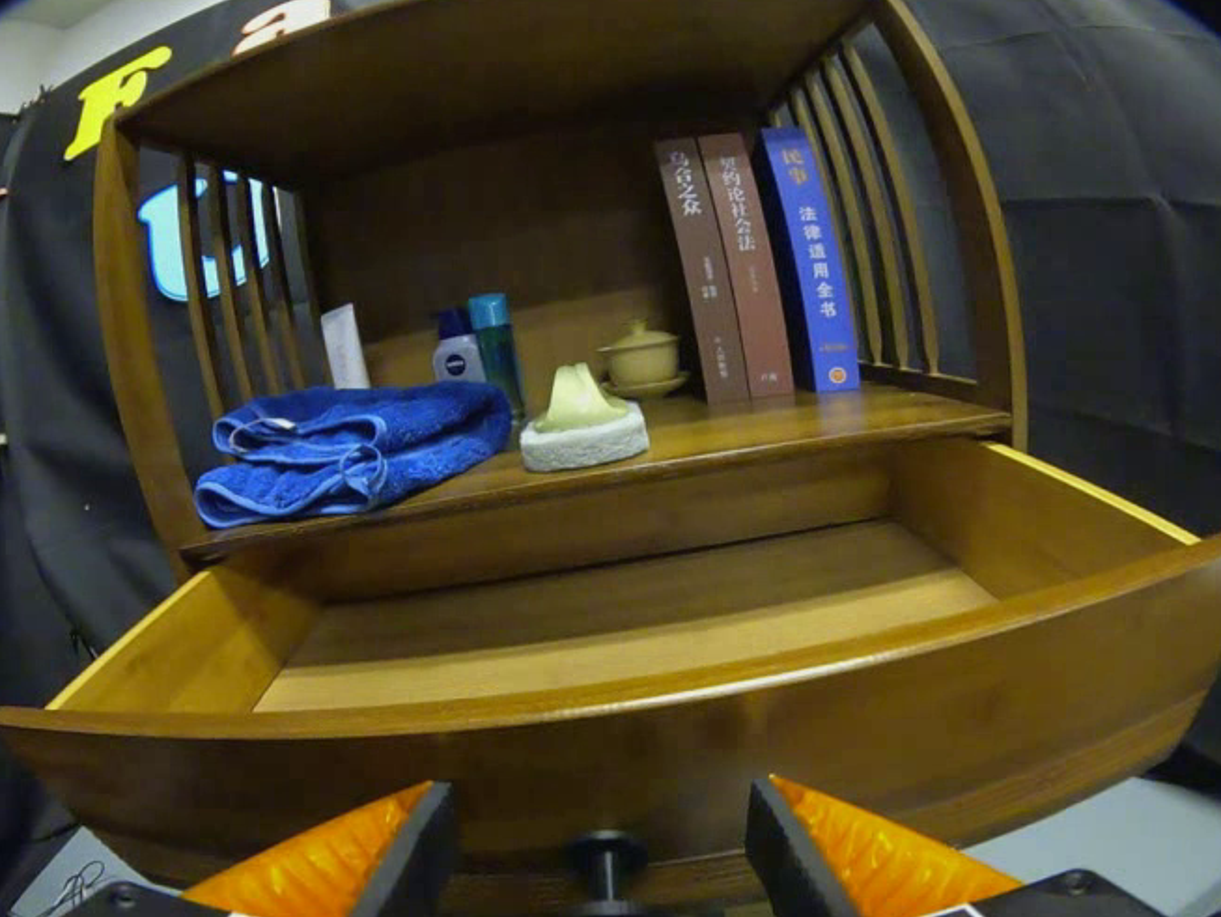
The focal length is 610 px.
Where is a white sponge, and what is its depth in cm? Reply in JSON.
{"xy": [600, 443], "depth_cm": 32.5}
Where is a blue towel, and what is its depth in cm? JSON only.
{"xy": [342, 447], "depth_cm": 34.4}
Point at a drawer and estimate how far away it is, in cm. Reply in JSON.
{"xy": [949, 639], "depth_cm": 12.8}
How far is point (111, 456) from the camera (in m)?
0.913
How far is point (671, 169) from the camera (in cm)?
40.5
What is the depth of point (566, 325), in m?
0.610
